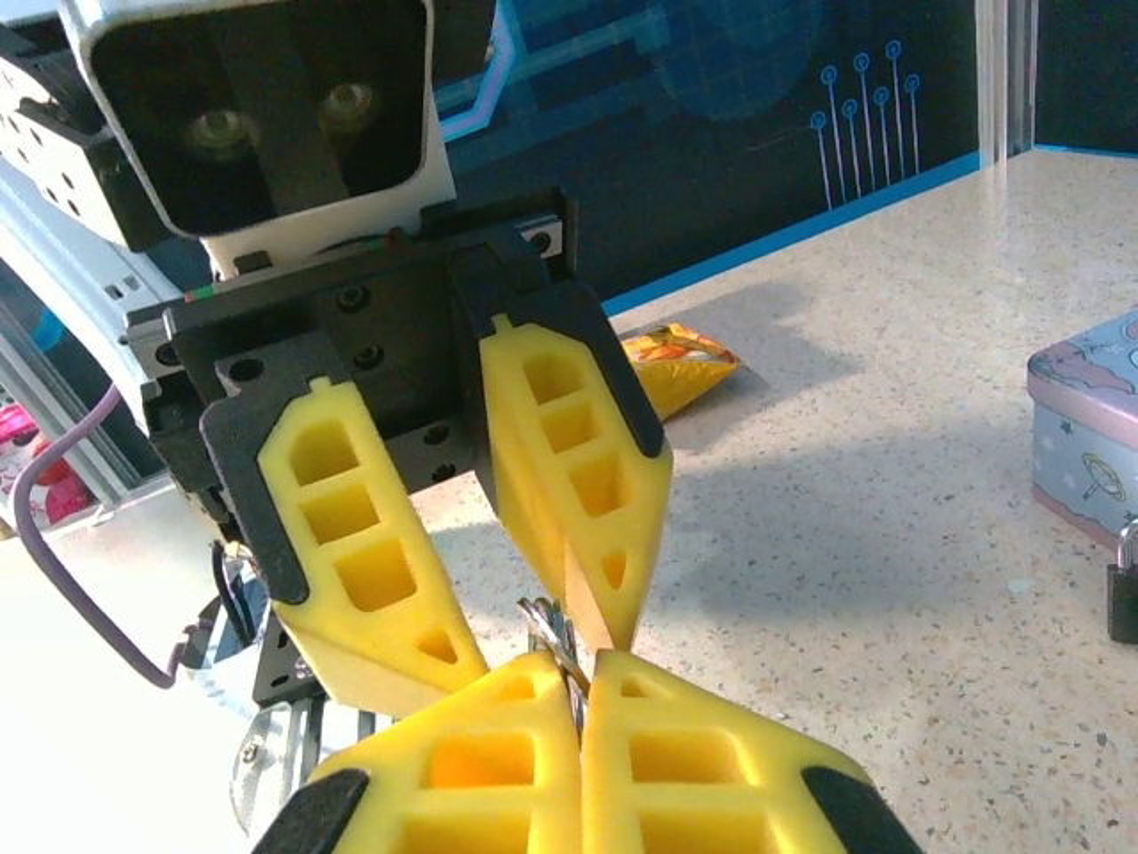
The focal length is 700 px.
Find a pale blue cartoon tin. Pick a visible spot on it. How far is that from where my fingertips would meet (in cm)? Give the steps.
Where the fingertips would meet: at (581, 692), depth ≈ 9.3 cm
Pale blue cartoon tin: at (1085, 378), depth ≈ 28.2 cm
Forward = object depth − fingertip depth = 28.2 − 9.3 = 18.9 cm
Right of the fingertips ≈ 20.9 cm
Down from the fingertips ≈ -5.8 cm
Total distance = √(forward² + right² + down²) = √(18.9² + 20.9² + (-5.8)²) = 28.8 cm
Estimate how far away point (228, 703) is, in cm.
39.2
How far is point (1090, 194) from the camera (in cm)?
58.5
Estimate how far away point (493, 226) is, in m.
0.152
